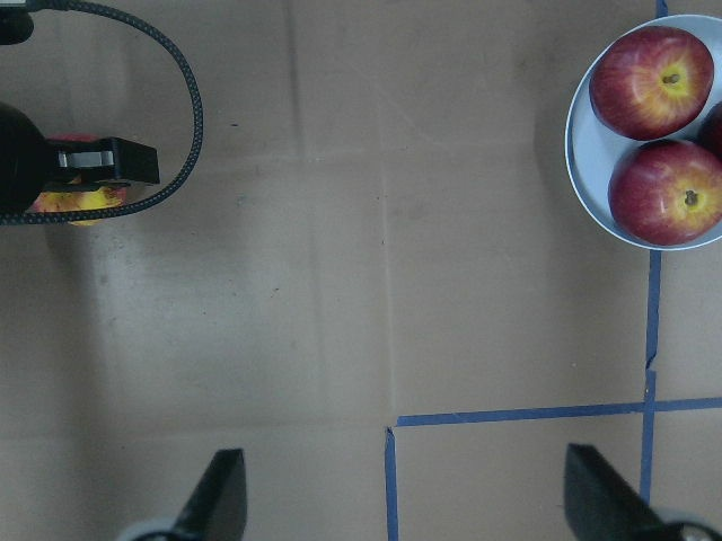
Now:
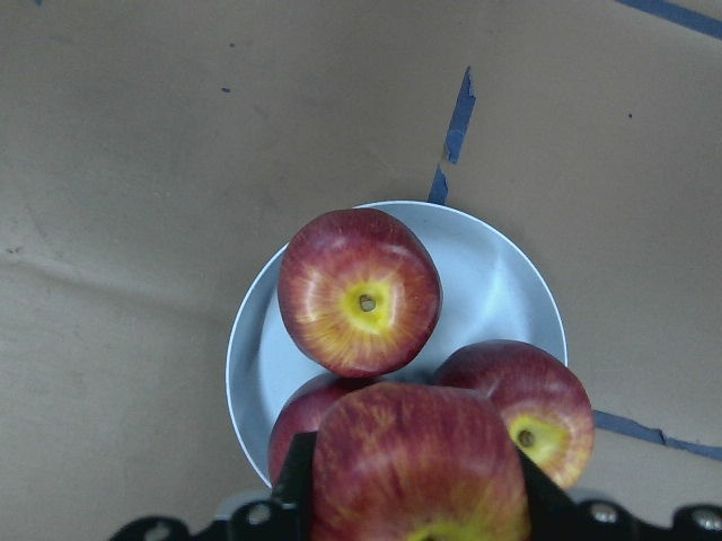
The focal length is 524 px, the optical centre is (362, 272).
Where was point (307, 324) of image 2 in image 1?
[639, 104]
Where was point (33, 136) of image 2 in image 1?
[395, 71]
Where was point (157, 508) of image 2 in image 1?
[537, 283]
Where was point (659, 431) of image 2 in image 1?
out of view
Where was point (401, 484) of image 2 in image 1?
out of view
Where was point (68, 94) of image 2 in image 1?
[408, 36]
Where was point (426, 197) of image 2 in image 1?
[654, 15]
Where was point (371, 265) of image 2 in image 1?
[672, 53]
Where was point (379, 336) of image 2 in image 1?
[685, 95]
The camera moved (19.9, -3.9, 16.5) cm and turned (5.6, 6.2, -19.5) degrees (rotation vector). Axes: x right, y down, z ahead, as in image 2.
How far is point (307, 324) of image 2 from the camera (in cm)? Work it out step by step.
Match in image 1: (639, 104)
Lens distortion: small
Corrected for the turn = (639, 104) rotated by (-5.6, -6.2, 19.5) degrees = (595, 250)
Disparity in x = 595 − 307 = 288 px
Pixels from centre = 595 − 362 = 233 px
Depth = (focal length × move right − pixels from centre × move ahead) / disparity = (524 × 19.9 − 233 × 16.5) / 288 = (10427.6 − 3844.5) / 288 = 6583.1 / 288 = 22.9 cm
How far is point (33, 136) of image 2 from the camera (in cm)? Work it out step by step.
Match in image 1: (395, 71)
Lens distortion: small
Corrected for the turn = (395, 71) rotated by (-5.6, -6.2, 19.5) degrees = (393, 140)
Disparity in x = 393 − 33 = 360 px
Pixels from centre = 393 − 362 = 31 px
Depth = (focal length × move right − pixels from centre × move ahead) / disparity = (524 × 19.9 − 31 × 16.5) / 360 = (10427.6 − 511.5) / 360 = 9916.1 / 360 = 27.5 cm
